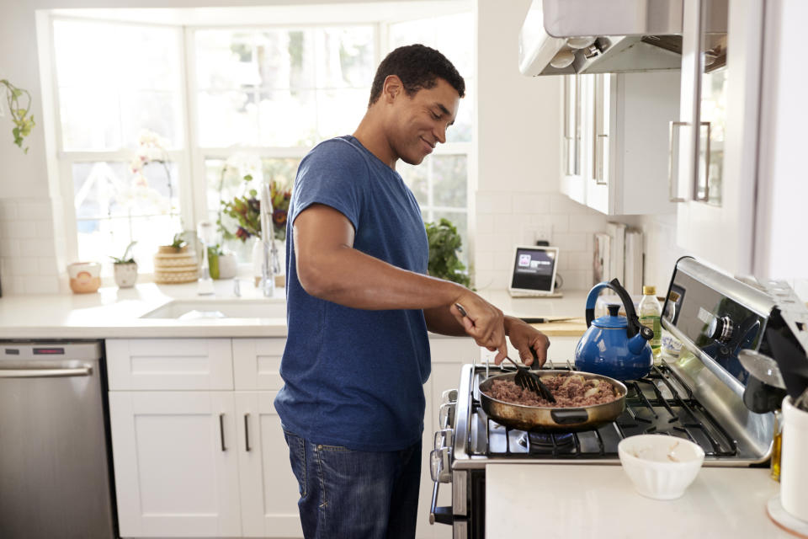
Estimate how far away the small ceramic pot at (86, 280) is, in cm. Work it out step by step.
Endpoints: (66, 268), (101, 268)
Real size ~ 16.3 cm
Apparent size = 101 - 66 = 35 px
Focal length ~ 780 px
Distance = focal length * real size / apparent size = 780 * 16.3 / 35 = 363.3 cm
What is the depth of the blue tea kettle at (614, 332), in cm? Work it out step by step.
Endpoints: (614, 278), (613, 379)
Real size ~ 23.1 cm
Apparent size = sqrt((614 - 613)**2 + (379 - 278)**2) = 101 px
Distance = focal length * real size / apparent size = 780 * 23.1 / 101 = 178.4 cm
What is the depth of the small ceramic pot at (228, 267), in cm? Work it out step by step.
Endpoints: (228, 252), (228, 279)
Real size ~ 13.3 cm
Apparent size = 279 - 252 = 27 px
Distance = focal length * real size / apparent size = 780 * 13.3 / 27 = 384.2 cm
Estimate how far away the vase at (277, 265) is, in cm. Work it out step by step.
Endpoints: (257, 238), (259, 287)
Real size ~ 23.0 cm
Apparent size = sqrt((259 - 257)**2 + (287 - 238)**2) = 49 px
Distance = focal length * real size / apparent size = 780 * 23.0 / 49 = 366.1 cm
